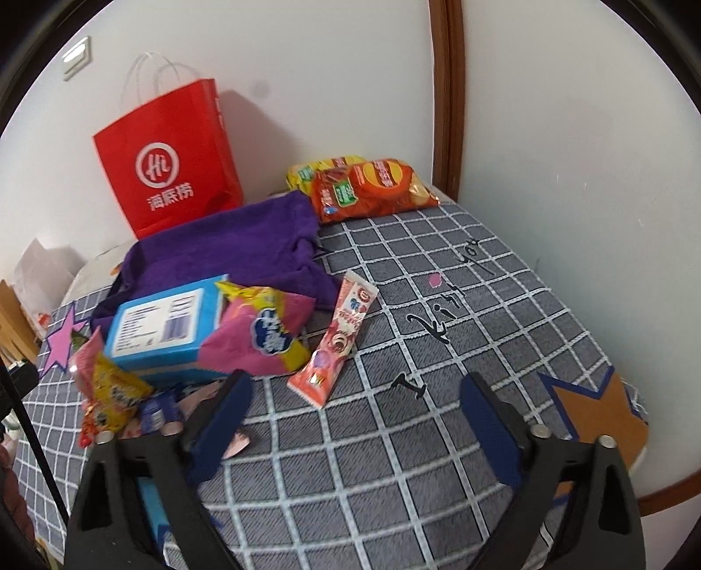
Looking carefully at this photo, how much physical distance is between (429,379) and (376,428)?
0.06m

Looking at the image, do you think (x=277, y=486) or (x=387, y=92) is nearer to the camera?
(x=277, y=486)

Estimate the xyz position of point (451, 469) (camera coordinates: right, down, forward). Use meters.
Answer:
(0.070, 0.125, 0.160)

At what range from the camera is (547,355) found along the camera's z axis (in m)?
0.22

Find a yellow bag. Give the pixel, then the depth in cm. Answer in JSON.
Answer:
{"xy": [304, 175], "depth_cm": 43.9}

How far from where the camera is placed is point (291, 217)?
387 mm

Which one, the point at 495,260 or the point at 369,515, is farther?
the point at 495,260

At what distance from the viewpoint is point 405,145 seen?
0.56 m

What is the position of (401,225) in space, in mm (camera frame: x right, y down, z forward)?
(68, -109, 392)

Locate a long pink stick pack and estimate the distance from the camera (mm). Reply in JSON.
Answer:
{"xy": [334, 339], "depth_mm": 227}

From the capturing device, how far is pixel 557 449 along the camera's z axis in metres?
0.05

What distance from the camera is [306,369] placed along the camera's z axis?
22.1 centimetres

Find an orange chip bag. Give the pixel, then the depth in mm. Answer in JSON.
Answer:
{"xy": [373, 184], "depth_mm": 395}

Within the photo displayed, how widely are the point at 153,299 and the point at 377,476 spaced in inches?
10.71

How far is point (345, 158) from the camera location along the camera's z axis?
48.1 cm

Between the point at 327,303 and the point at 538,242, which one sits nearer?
the point at 327,303

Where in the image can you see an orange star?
[596, 411]

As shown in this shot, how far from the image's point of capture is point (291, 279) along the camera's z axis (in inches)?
10.78

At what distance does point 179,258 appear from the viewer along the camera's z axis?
375 millimetres

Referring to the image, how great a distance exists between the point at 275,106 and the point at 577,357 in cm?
62.8

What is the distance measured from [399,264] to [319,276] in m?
0.10
